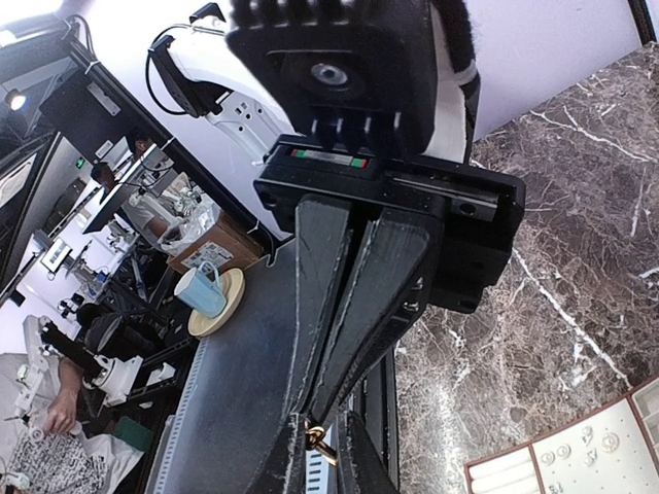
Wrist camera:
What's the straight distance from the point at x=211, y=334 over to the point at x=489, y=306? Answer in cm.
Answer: 60.9 centimeters
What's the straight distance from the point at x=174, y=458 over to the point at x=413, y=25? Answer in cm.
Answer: 71.2 centimeters
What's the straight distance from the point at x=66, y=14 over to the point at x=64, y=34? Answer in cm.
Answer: 4.4 centimeters
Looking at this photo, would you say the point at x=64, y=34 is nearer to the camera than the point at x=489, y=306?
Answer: nope
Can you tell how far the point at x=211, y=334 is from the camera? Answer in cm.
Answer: 76.7 centimeters
